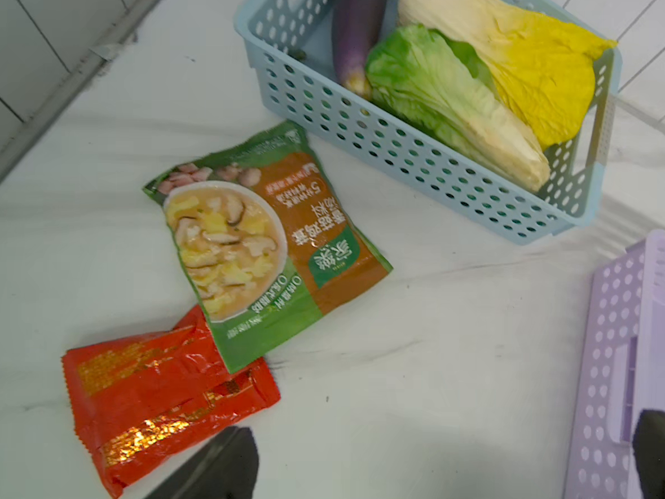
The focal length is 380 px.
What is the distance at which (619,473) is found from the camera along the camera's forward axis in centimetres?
21.8

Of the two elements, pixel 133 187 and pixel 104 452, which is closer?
pixel 104 452

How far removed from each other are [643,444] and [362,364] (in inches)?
8.79

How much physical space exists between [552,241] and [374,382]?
0.21m

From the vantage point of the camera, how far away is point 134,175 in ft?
1.02

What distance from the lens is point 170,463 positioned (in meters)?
0.27

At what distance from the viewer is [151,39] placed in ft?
1.13

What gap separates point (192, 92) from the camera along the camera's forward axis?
0.33 metres

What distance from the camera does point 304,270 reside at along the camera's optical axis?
0.29m

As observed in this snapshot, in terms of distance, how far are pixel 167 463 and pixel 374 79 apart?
10.55 inches

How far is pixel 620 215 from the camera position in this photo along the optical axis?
0.35 meters

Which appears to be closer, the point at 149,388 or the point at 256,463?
the point at 256,463

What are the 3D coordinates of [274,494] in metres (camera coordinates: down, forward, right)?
(0.145, 0.267, -0.032)

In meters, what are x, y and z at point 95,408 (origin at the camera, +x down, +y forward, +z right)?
(0.081, 0.253, -0.125)

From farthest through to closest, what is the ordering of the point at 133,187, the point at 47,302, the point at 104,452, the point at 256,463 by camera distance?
1. the point at 133,187
2. the point at 47,302
3. the point at 104,452
4. the point at 256,463

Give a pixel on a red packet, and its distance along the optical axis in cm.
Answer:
(156, 400), 25.7 cm

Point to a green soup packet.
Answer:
(268, 240)

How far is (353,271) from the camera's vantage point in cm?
29.3

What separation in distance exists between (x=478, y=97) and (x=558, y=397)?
0.799 ft
